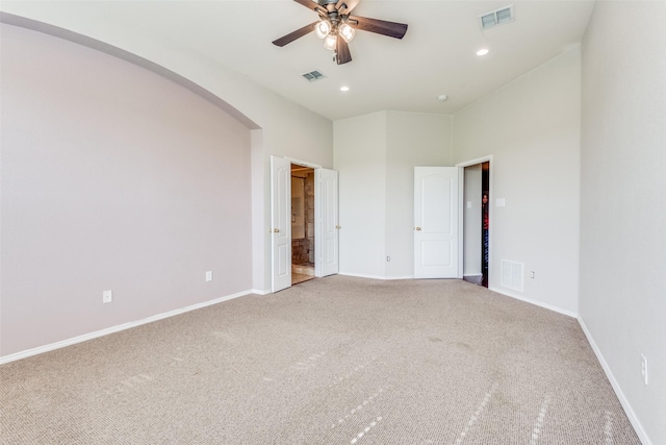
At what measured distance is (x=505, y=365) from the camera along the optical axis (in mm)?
2293

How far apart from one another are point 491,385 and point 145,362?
2.64 metres

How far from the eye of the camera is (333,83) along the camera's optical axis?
4.18 metres

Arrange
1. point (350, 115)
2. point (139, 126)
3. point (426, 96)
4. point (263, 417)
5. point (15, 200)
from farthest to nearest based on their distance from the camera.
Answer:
point (350, 115), point (426, 96), point (139, 126), point (15, 200), point (263, 417)

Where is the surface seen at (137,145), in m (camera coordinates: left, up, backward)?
(2.09, 0.82, -3.12)

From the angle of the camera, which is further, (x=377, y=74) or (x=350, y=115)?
(x=350, y=115)

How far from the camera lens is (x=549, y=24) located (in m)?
2.84

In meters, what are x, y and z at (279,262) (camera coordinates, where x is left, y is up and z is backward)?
(0.83, -0.61, -4.51)

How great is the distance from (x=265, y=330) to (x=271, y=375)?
2.89 feet

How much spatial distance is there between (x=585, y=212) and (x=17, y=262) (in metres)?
5.16

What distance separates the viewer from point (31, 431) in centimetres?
159

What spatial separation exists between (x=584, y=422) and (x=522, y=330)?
140 centimetres

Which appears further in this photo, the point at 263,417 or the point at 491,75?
the point at 491,75

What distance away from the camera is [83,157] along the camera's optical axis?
8.98 ft

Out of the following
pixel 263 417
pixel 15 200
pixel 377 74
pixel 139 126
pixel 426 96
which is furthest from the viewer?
pixel 426 96

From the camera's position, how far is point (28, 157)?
242 centimetres

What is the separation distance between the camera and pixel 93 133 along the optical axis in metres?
2.79

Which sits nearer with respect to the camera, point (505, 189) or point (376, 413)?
point (376, 413)

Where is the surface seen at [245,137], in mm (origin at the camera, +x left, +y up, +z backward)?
(1304, 1266, -4332)

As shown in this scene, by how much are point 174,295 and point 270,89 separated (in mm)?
3148

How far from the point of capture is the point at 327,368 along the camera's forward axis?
226cm

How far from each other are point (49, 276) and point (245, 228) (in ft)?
7.19

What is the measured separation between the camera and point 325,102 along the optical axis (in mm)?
4887
